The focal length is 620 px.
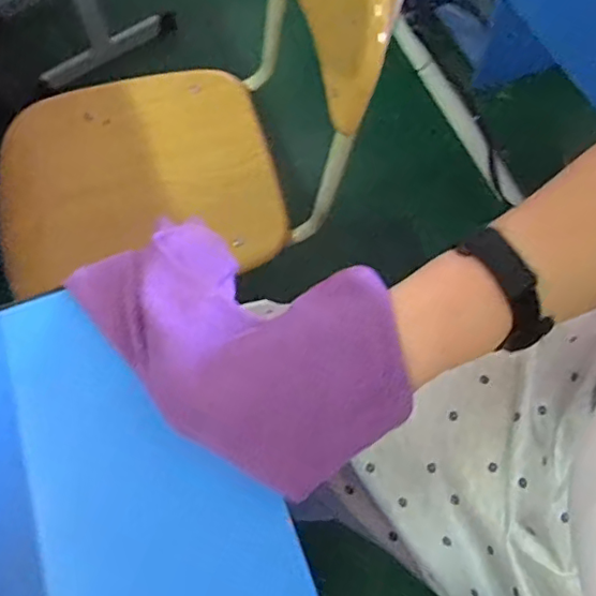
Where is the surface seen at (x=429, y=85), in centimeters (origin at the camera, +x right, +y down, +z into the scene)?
(28.7, -46.5, 135.9)

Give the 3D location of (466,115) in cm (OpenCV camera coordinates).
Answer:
(35.5, -38.4, 130.8)

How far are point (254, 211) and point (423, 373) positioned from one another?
0.440 m

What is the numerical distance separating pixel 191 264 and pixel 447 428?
23.8 cm

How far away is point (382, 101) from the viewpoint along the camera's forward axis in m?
1.286

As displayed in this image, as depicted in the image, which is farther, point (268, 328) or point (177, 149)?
point (177, 149)

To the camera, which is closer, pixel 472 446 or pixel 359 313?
pixel 359 313

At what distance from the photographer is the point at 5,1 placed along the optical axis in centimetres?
140.1

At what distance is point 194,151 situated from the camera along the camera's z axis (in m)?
0.810

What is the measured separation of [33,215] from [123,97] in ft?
0.660

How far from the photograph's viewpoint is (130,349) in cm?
44.4

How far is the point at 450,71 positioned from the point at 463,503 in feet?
3.634

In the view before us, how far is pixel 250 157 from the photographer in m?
0.799

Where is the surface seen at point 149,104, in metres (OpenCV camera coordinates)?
(-0.199, -0.259, 0.833)

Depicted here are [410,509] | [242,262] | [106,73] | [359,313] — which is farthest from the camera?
[106,73]

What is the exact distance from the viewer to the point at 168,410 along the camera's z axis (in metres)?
0.422

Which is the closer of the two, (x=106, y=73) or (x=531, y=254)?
(x=531, y=254)

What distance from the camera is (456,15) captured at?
1292 millimetres

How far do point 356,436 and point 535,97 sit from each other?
1.036 metres

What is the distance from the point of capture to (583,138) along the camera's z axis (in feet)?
3.766

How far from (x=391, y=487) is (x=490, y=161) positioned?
0.943 metres

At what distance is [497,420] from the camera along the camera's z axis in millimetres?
492

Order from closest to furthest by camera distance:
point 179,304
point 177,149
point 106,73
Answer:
point 179,304, point 177,149, point 106,73
